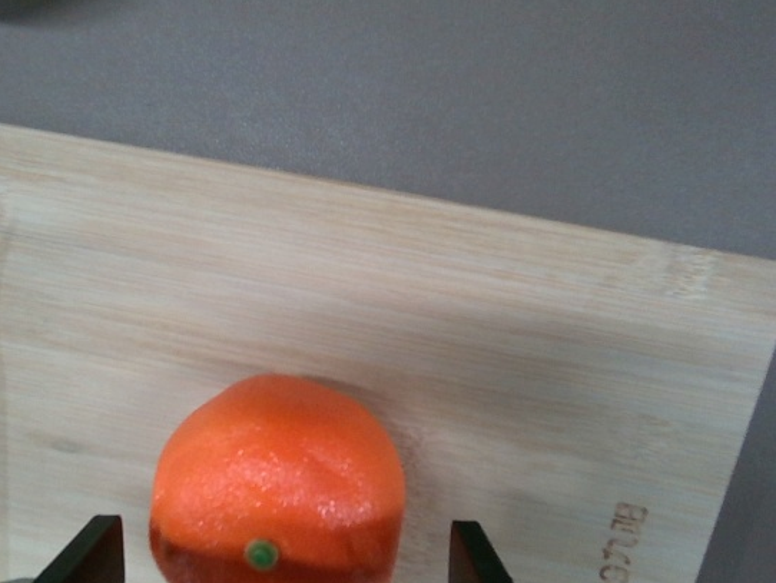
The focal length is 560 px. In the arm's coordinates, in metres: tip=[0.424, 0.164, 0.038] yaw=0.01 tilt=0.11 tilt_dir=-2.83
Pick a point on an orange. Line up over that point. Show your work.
Orange: pixel (278, 514)
Going straight down, the gripper lands at: (287, 551)
Error right in the picture ≈ 0.002 m
Error up in the picture ≈ 0.022 m
Picture right, in the arm's axes = (cos(yaw), sin(yaw)) = (cos(0.01), sin(0.01)) = (1.000, 0.010)
Picture up, in the arm's axes = (-sin(yaw), cos(yaw)) = (-0.010, 1.000)
Move = error right × picture right + error up × picture up = 0.002 × (1.000, 0.010) + 0.022 × (-0.010, 1.000) = (0.002, 0.022) m
New position = tip + move = (0.424, 0.164) + (0.002, 0.022) = (0.426, 0.186) m
Distance to move = √(0.002² + 0.022²) = 0.022 m
Lined up to begin with (within 0.02 m)? 0.022 ≥ 0.02, so no
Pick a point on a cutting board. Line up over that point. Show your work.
Cutting board: pixel (561, 374)
Going straight down, the gripper lands at: (287, 551)
Error right in the picture ≈ 0.085 m
Error up in the picture ≈ 0.048 m
Picture right, in the arm's axes = (cos(yaw), sin(yaw)) = (cos(0.01), sin(0.01)) = (1.000, 0.010)
Picture up, in the arm's axes = (-sin(yaw), cos(yaw)) = (-0.010, 1.000)
Move = error right × picture right + error up × picture up = 0.085 × (1.000, 0.010) + 0.048 × (-0.010, 1.000) = (0.085, 0.049) m
New position = tip + move = (0.424, 0.164) + (0.085, 0.049) = (0.509, 0.213) m
Distance to move = √(0.085² + 0.049²) = 0.098 m
Lined up to begin with (within 0.02 m)? 0.098 ≥ 0.02, so no
